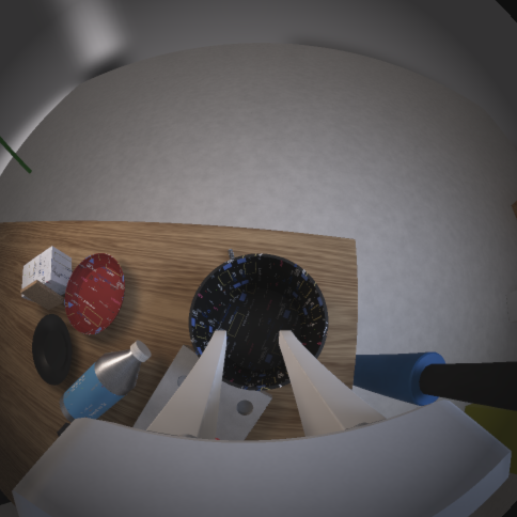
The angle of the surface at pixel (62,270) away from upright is 0°.
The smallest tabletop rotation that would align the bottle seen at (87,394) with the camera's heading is 48°.
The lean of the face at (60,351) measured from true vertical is 88°.
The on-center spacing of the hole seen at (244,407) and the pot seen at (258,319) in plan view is 111 mm.
